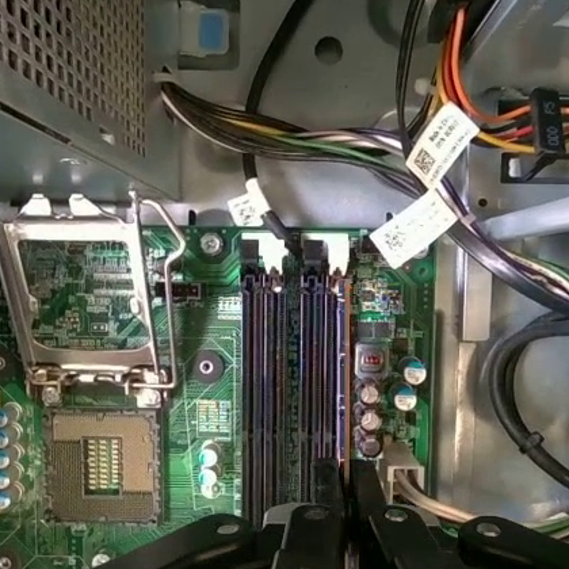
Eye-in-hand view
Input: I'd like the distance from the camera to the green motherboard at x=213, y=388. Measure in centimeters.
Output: 19.2 cm or so.
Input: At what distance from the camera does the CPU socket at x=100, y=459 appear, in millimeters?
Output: It's 194 mm away.
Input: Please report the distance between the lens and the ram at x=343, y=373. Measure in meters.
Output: Estimated at 0.184 m.
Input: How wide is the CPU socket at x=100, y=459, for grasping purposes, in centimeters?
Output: Probably around 4.0 cm.
